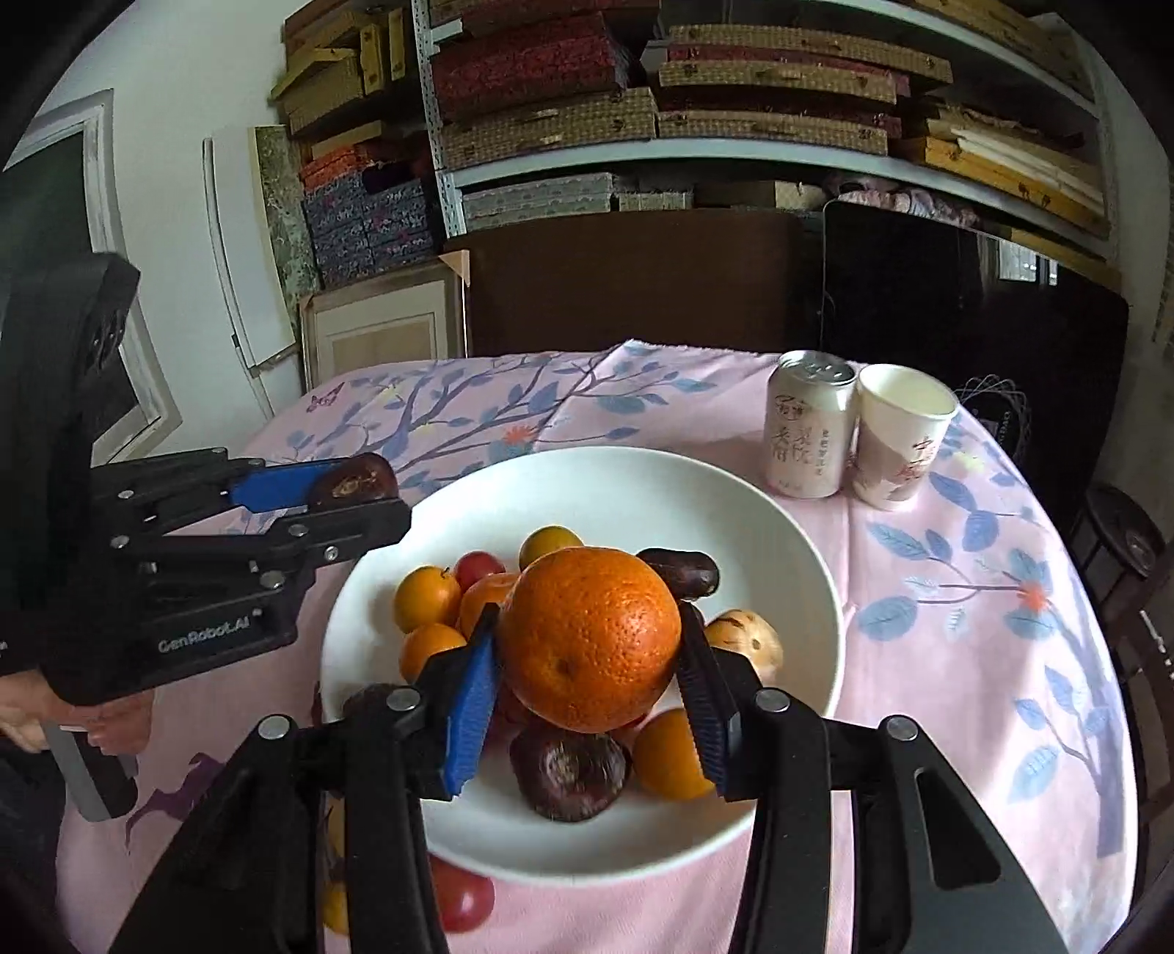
To spot the paper cup near the end of an edge-to-edge sweep of the photo, should the sweep begin at the left or right edge?
=> left
If the large orange located at [588, 630] is going to bump into the paper cup by moving sideways, it has to move which way in the picture, right or left?
=> right
Of the large orange located at [588, 630] and the paper cup, is the large orange located at [588, 630] the one that isn't nearer the camera?
=> no
